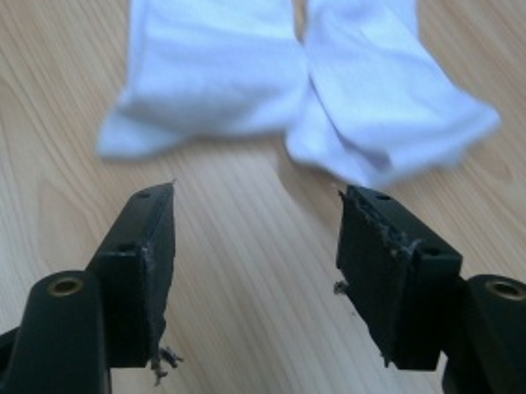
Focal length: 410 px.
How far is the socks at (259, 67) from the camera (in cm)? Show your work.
Physical span ≈ 17.7 cm
Opposite edges: (130, 53), (462, 90)
Span in pixels = sqrt((462 - 130)^2 + (90 - 53)^2) = 334 px
Distance = focal length * physical span / span in pixels = 410 * 17.7 / 334 = 21.7 cm
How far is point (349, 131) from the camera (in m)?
0.21
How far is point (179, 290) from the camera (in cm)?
17.6
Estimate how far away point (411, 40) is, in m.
0.23
